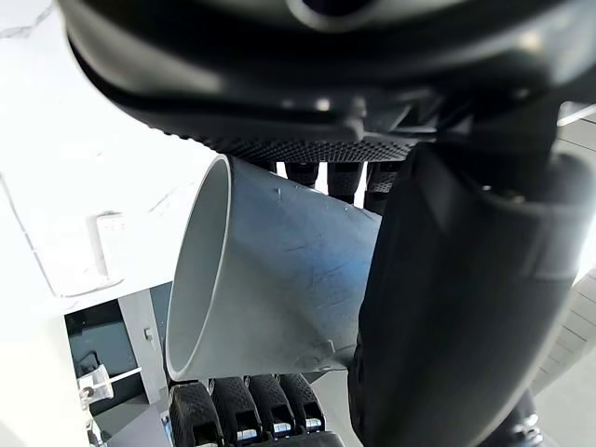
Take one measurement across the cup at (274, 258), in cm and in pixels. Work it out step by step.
True size ≈ 6.3 cm
Edge pixels: (251, 374), (290, 181)
Size in pixels = sqrt((290 - 251)^2 + (374 - 181)^2) = 197 px
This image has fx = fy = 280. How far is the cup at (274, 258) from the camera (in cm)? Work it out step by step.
Depth = focal length * true size / size in pixels = 280 * 6.3 / 197 = 9.0 cm
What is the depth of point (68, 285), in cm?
81.8
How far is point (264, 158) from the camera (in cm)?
9.1
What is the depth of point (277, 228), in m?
0.083
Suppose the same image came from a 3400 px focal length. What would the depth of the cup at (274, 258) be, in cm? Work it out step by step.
Depth = focal length * true size / size in pixels = 3400 * 6.3 / 197 = 108.7 cm
